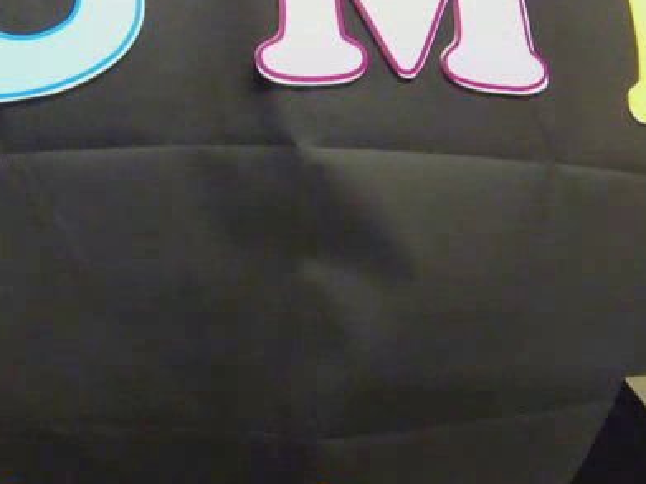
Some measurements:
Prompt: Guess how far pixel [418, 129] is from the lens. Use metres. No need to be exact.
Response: 0.59 metres

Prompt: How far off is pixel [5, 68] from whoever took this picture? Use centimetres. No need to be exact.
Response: 47 centimetres

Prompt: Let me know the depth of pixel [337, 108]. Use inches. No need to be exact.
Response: 22 inches

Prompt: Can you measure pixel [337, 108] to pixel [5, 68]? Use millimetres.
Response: 355 millimetres

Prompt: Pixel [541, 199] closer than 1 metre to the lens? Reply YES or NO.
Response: YES

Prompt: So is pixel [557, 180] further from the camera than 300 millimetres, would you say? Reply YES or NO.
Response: YES

